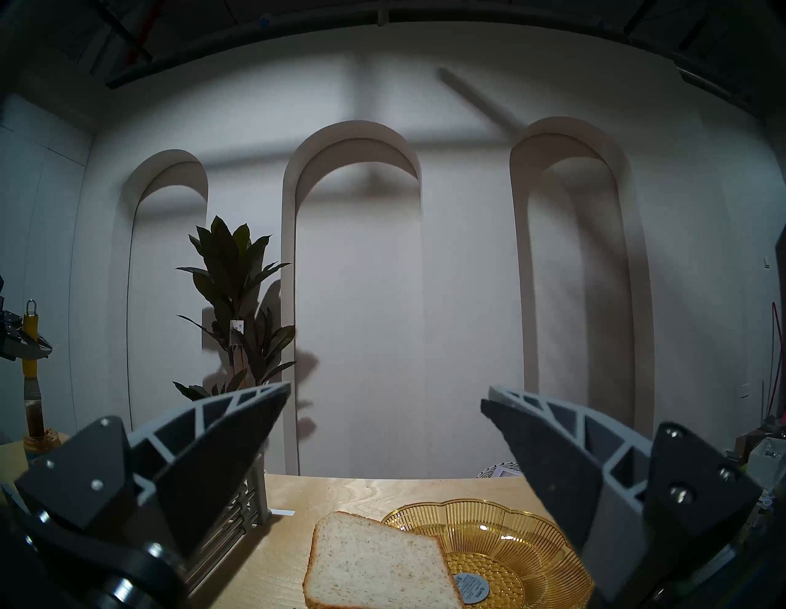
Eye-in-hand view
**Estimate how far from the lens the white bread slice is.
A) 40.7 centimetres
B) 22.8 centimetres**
B) 22.8 centimetres

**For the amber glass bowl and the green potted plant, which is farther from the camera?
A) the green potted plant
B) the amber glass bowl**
A) the green potted plant

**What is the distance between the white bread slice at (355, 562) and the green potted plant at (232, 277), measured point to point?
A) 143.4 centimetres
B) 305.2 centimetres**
A) 143.4 centimetres

